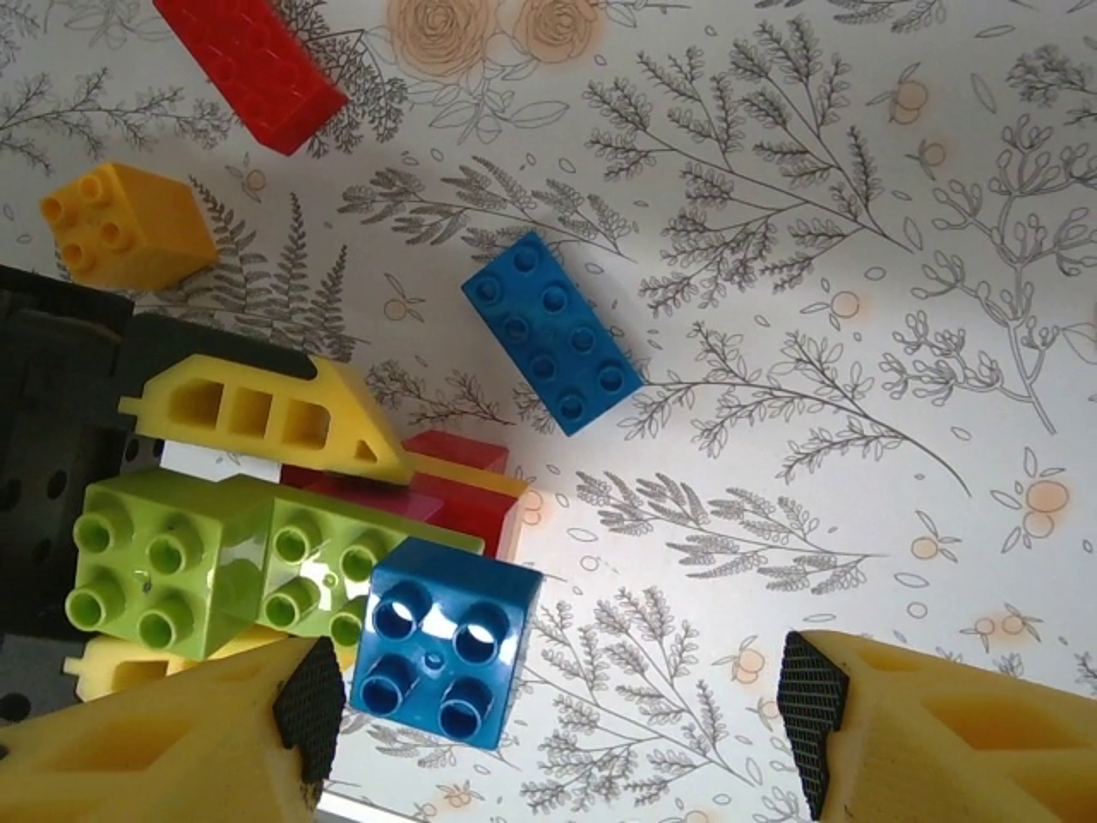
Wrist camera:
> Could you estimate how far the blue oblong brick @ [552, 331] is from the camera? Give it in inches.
~8.8 in
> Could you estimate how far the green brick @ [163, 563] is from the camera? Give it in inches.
~5.2 in
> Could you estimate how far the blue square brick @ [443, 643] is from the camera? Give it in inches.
~5.0 in
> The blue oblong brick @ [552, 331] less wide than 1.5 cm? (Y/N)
N
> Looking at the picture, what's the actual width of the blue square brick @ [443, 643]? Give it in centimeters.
~3.1 cm
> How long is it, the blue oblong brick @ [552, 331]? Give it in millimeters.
~63 mm
